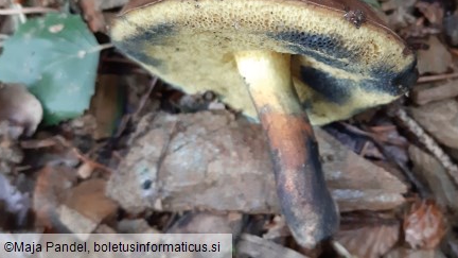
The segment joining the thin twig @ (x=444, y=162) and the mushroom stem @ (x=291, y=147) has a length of 49 mm.
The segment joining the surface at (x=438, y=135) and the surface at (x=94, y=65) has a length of 100 mm.
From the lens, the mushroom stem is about 208 mm away.
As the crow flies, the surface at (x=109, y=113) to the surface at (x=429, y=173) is 94 mm.
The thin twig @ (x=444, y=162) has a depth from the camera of 232 mm.
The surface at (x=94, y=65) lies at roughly 235 mm from the camera.
